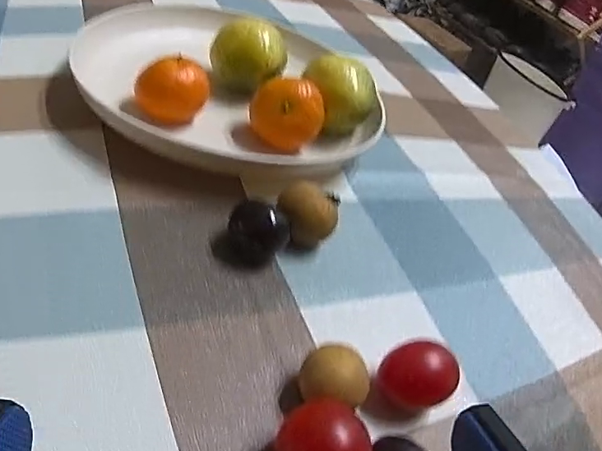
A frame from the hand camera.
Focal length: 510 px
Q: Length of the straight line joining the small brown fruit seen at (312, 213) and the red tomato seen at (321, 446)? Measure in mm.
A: roughly 131 mm
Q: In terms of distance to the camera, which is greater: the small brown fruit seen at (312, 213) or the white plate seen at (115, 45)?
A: the white plate
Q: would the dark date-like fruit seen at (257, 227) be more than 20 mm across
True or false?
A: true
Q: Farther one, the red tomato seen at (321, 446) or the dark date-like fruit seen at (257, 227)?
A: the dark date-like fruit
